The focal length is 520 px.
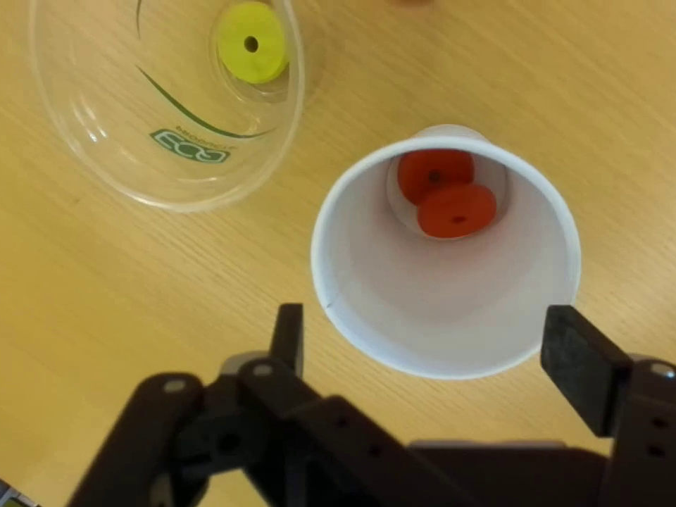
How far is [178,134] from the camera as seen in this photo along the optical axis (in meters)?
0.221

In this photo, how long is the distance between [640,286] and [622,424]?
21.2cm

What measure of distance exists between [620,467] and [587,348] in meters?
0.060

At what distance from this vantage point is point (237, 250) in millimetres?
318

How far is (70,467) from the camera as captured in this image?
44.7 cm

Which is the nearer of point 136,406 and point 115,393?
point 136,406

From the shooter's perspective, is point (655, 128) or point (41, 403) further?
point (41, 403)

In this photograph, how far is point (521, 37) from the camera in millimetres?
239

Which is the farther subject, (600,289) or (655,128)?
(600,289)

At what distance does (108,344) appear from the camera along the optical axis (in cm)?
37.4

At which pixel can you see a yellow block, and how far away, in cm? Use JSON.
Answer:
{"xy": [251, 63], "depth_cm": 25.6}

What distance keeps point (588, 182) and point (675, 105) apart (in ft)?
0.158

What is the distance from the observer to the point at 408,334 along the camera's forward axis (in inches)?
8.13

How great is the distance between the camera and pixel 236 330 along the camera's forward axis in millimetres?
344

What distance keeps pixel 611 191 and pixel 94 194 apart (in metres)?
0.295

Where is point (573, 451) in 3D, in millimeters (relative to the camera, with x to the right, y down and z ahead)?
(43, 37, 96)

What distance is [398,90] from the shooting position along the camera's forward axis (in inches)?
10.21

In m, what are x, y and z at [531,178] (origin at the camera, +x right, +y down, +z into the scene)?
(0.058, -0.022, 0.156)
